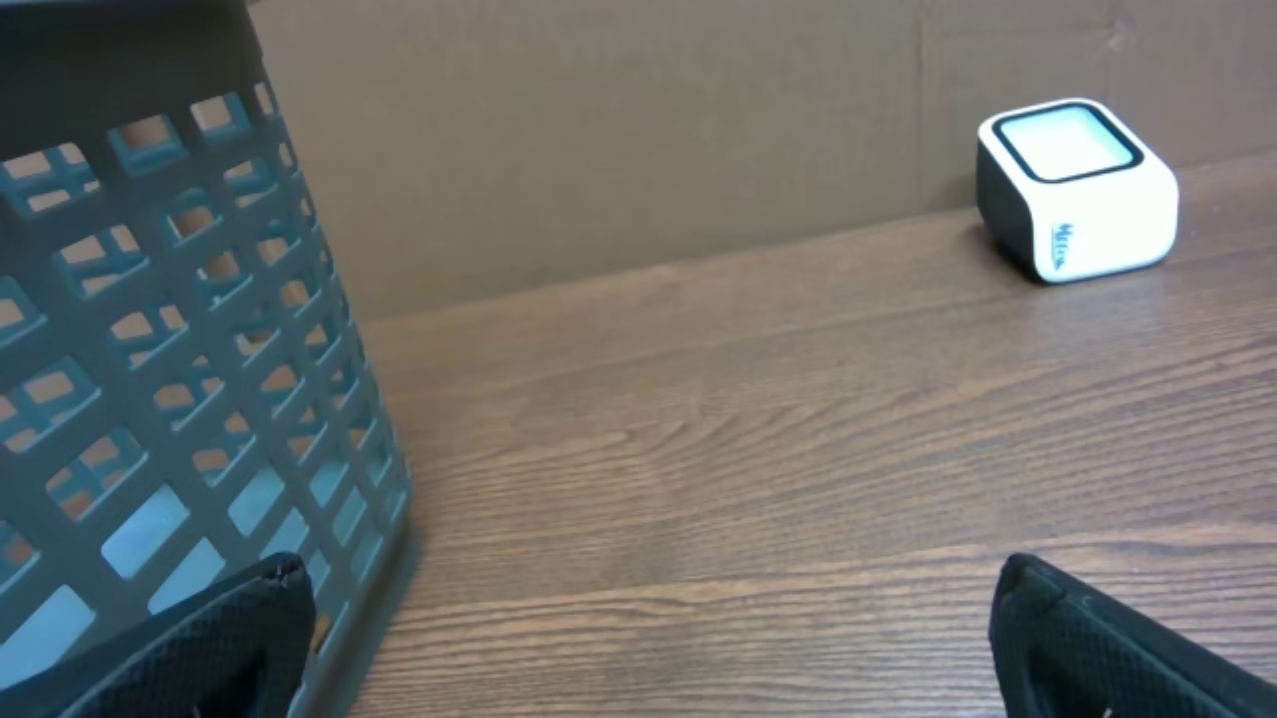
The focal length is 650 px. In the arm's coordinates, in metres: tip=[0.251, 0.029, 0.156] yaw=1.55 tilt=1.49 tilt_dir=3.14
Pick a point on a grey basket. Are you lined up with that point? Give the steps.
Grey basket: pixel (282, 465)
Where the gripper would land if lowered vertically: below the picture
Gap right in the picture ≈ -0.157 m
Gap up in the picture ≈ 0.130 m
Picture right, in the arm's axes = (cos(yaw), sin(yaw)) = (cos(1.55), sin(1.55)) = (0.021, 1.000)
Picture up, in the arm's axes = (-sin(yaw), cos(yaw)) = (-1.000, 0.021)
Move = gap right × picture right + gap up × picture up = -0.157 × (0.021, 1.000) + 0.130 × (-1.000, 0.021) = (-0.133, -0.154) m
Goal = tip + move = (0.251, 0.029) + (-0.133, -0.154) = (0.118, -0.125) m
Distance to move = √((-0.133)² + (-0.154)²) = 0.203 m
Lined up (within 0.02 m)? 0.203 ≥ 0.02, so no
